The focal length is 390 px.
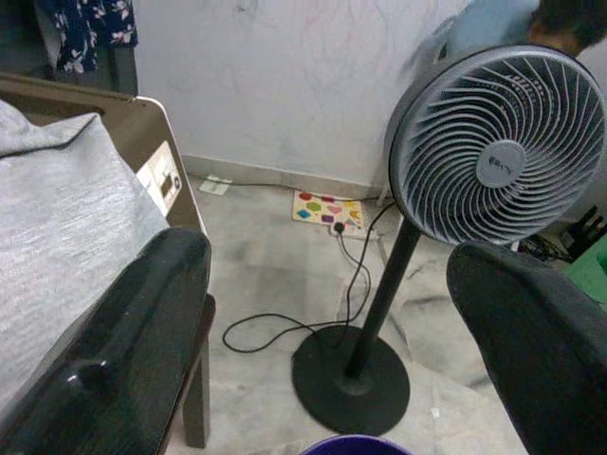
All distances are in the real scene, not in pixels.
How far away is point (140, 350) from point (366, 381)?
0.964 metres

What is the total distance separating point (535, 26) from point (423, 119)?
82.0cm

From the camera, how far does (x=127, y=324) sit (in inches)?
2.37

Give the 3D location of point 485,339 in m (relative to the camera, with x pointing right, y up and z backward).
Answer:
(0.040, -0.025, -0.087)

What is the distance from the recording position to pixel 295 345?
100.3 cm

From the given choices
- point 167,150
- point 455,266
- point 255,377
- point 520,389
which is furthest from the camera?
point 255,377

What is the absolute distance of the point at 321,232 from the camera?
4.500 ft

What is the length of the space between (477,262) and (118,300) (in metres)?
0.077

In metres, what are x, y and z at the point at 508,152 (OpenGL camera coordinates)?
(0.245, 0.093, -0.467)

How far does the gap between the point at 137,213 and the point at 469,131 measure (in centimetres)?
39.0

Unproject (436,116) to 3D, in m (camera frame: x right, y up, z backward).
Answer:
(0.154, 0.133, -0.455)

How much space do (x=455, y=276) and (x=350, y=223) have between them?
1352 millimetres

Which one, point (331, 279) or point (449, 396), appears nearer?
point (449, 396)

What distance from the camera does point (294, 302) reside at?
1.110 meters

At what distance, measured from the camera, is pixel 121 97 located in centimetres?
36.1

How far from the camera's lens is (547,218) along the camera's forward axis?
515 millimetres

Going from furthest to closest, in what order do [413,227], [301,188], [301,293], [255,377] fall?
[301,188]
[301,293]
[255,377]
[413,227]

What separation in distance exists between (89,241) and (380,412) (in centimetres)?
85.9

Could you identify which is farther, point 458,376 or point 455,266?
point 458,376

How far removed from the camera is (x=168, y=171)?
0.370m

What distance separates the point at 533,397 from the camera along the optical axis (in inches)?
2.76

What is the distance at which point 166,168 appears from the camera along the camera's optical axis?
1.202ft

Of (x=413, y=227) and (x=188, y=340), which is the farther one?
(x=413, y=227)
